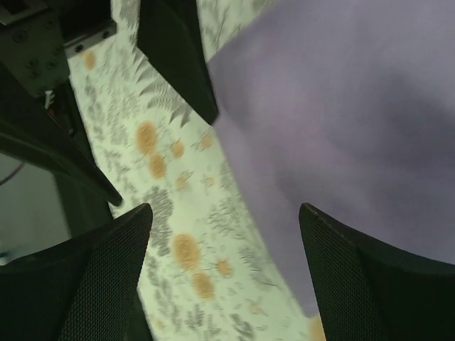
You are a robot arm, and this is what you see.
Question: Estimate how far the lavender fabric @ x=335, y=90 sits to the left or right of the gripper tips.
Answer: 85 mm right

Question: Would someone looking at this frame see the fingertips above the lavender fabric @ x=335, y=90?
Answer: no

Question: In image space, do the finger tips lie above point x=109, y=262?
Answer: yes

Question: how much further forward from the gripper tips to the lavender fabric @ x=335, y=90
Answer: 108 mm

